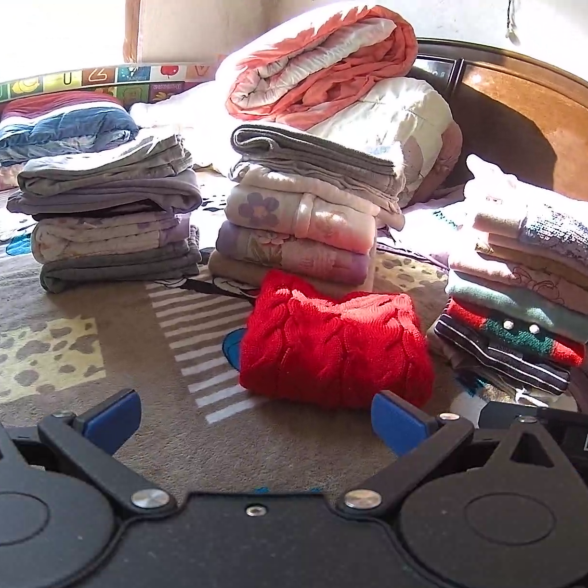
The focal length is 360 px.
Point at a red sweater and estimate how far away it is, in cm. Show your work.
Position in the image: (335, 345)
Edges: (245, 329), (432, 363)
Span in the image = √((432 - 245)² + (363 - 329)²) = 190 px
True span ≈ 18.8 cm
Distance = focal length · true span / span in the image = 360 · 18.8 / 190 = 35.6 cm
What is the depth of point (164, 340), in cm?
41.8
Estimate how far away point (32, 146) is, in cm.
96.1
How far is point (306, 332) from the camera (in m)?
0.354
